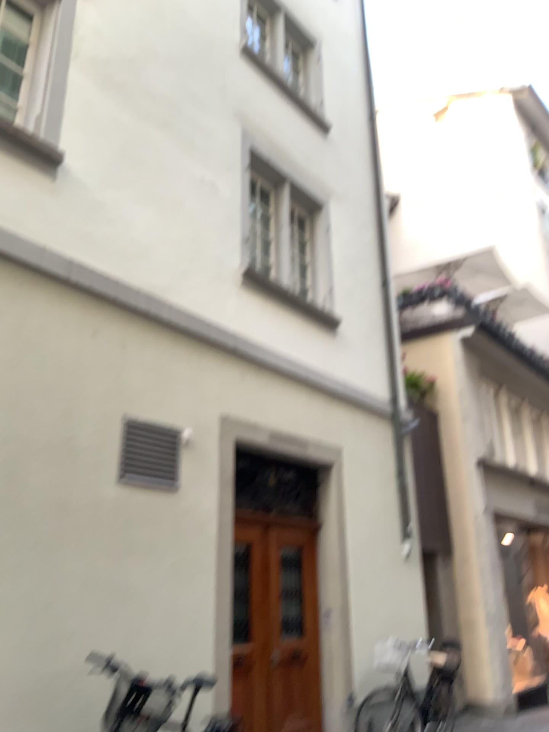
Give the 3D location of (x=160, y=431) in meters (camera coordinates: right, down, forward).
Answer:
(-0.91, 0.54, 4.89)

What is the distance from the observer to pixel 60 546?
397 centimetres

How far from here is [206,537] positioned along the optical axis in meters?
4.99

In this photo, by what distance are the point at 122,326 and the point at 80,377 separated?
2.02 feet

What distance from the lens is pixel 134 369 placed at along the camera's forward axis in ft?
15.8

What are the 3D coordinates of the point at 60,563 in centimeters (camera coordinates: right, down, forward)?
(-137, 127, 394)

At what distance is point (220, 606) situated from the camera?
16.3 feet

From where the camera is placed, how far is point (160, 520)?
4.66m

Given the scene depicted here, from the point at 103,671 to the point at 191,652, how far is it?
88 centimetres

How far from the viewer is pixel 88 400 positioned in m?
4.42

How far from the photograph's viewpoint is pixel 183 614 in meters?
4.66

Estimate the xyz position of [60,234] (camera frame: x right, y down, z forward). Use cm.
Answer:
(-158, -95, 454)

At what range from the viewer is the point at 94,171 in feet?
16.3

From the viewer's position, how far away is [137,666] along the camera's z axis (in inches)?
166
